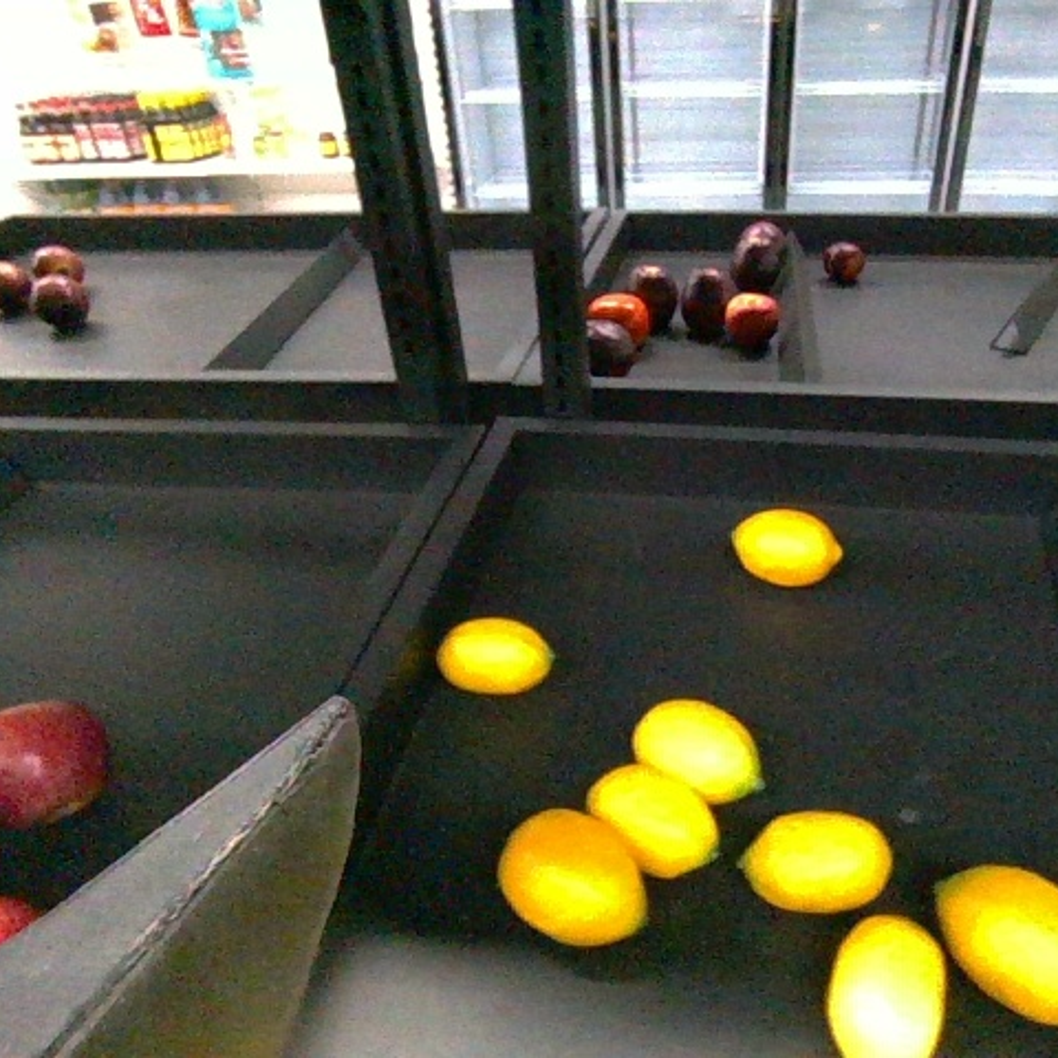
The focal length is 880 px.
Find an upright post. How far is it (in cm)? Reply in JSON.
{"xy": [391, 210], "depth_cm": 80.1}
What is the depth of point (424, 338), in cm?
87.0
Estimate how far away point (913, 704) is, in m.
0.664
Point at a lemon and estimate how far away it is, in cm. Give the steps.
Pixel: (697, 748)
Opposite edges: (644, 714), (760, 782)
Size in the image = sqrt((760 - 644)^2 + (782 - 714)^2) = 134 px
Actual size ≈ 8.9 cm
Distance from the camera = focal length * actual size / size in the image = 880 * 8.9 / 134 = 58.4 cm
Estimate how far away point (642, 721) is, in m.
0.601
